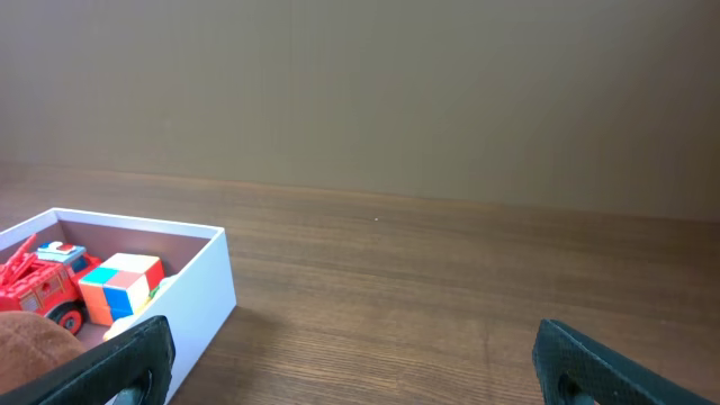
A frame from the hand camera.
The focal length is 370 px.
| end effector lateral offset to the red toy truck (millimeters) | 266 left |
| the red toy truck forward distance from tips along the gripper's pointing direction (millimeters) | 176 |
